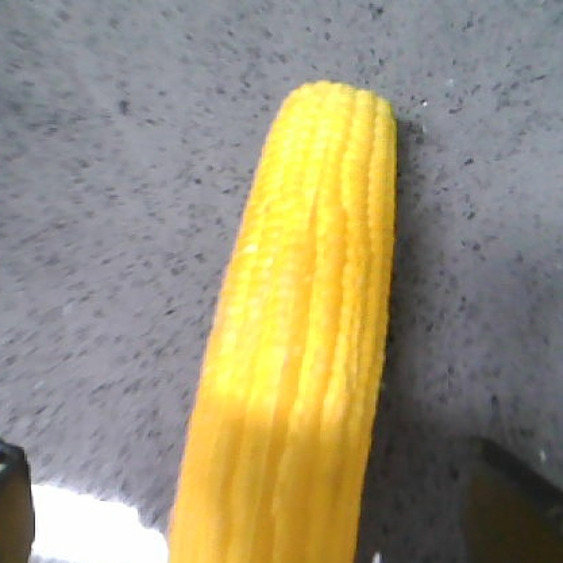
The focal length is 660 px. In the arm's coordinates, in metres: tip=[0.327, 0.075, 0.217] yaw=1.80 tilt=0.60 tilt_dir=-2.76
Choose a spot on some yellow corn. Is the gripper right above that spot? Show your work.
Yellow corn: pixel (262, 540)
Going straight down, the gripper lands at: (269, 483)
Offset right in the picture ≈ -0.002 m
Offset up in the picture ≈ -0.014 m
Picture right, in the arm's axes = (cos(yaw), sin(yaw)) = (cos(1.80), sin(1.80)) = (-0.227, 0.974)
Picture up, in the arm's axes = (-sin(yaw), cos(yaw)) = (-0.974, -0.227)
Move = offset right * picture right + offset up * picture up = -0.002 * (-0.227, 0.974) + (-0.014) * (-0.974, -0.227) = (0.014, 0.001) m
Goal = tip + move = (0.327, 0.075) + (0.014, 0.001) = (0.341, 0.076) m
Length of the move = sqrt(0.014^2 + 0.001^2) = 0.014 m
Lined up (within 0.02 m)? 0.014 < 0.02, so yes
